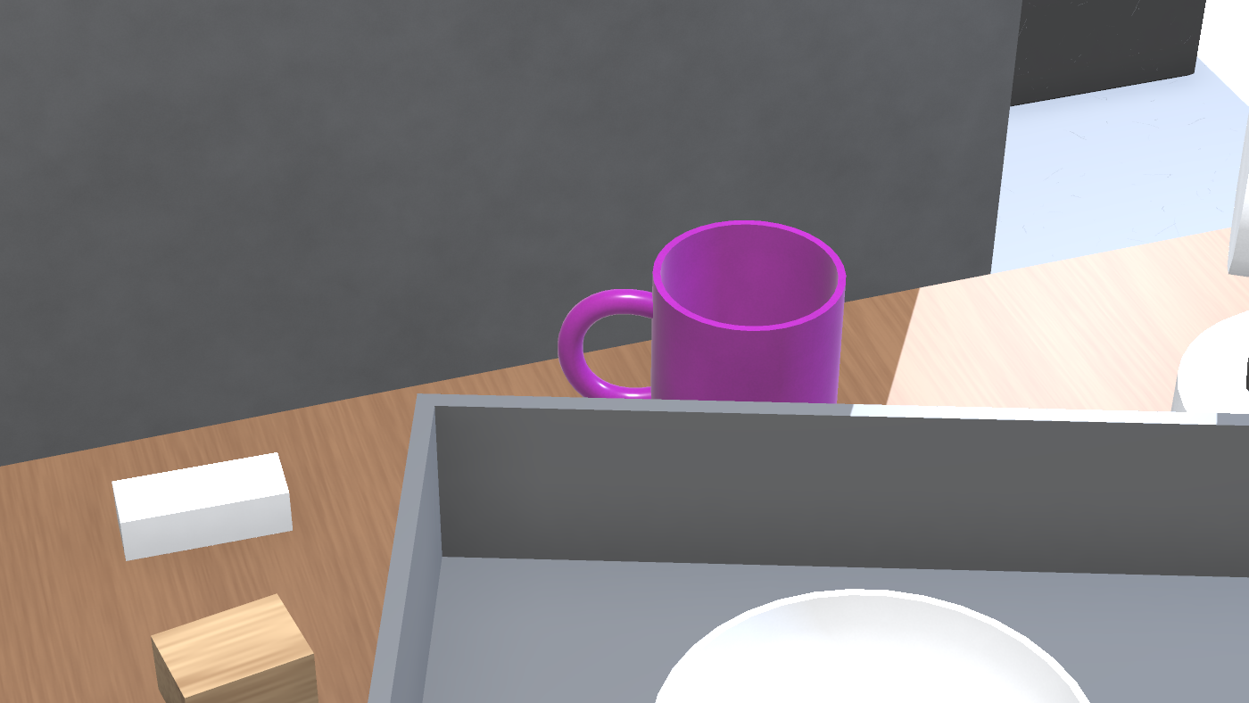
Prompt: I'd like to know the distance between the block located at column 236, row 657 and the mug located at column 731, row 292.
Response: Approx. 25.8cm

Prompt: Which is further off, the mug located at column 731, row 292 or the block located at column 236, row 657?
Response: The mug

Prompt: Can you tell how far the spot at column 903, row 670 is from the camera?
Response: Approx. 84.5cm

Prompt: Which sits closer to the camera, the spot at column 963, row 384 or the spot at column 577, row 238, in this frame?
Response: The spot at column 963, row 384

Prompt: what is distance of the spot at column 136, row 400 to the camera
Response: Approx. 140.0cm

